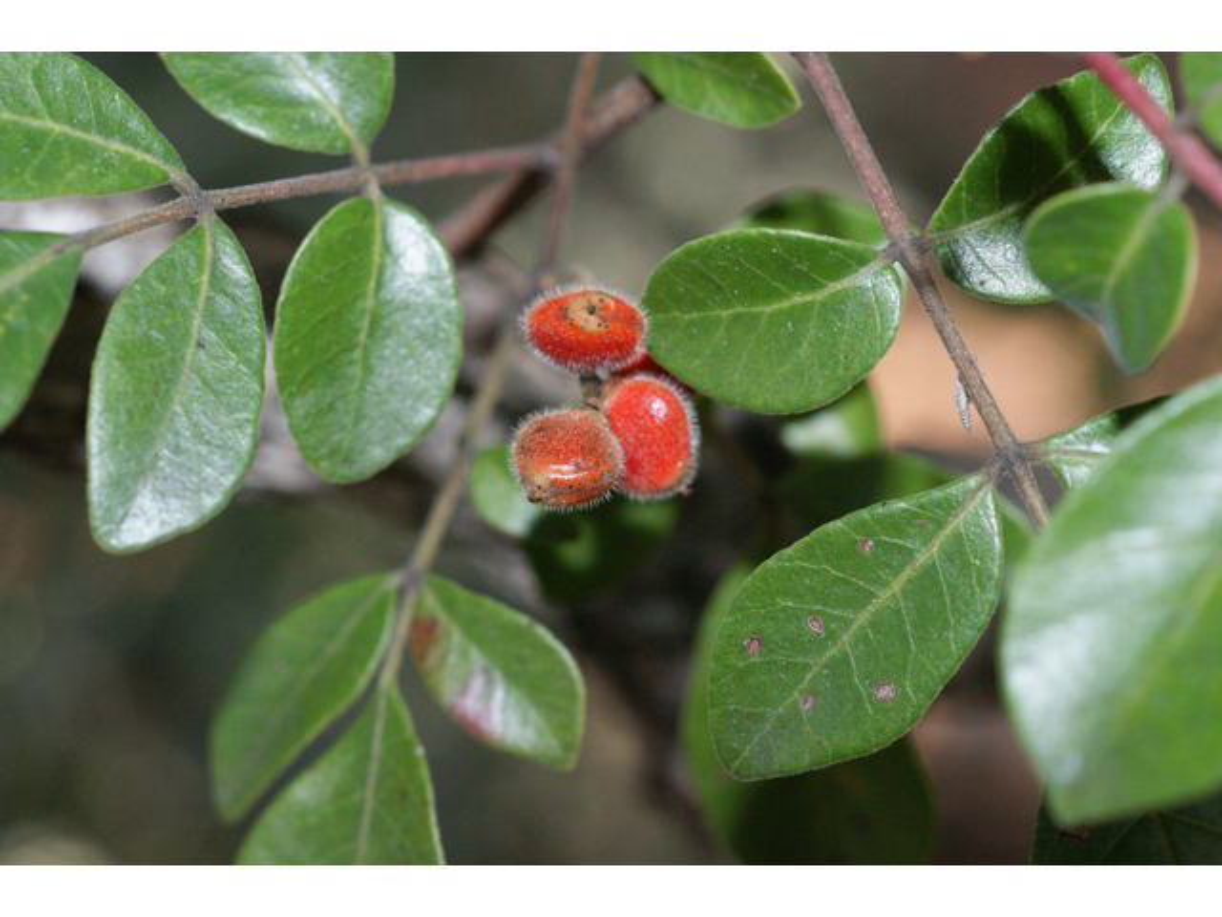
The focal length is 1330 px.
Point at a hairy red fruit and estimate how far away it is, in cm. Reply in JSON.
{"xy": [585, 329], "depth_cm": 8.0}
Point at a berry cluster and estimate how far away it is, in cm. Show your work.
Location: (613, 417)
Edges: (579, 287), (621, 491)
Apparent size = √((621 - 579)² + (491 - 287)²) = 208 px
Real size ≈ 1.3 cm
Distance = focal length × real size / apparent size = 1330 × 1.3 / 208 = 8.3 cm
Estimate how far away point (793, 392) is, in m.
0.077
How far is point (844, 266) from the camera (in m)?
0.077
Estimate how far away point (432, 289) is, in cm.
8.0
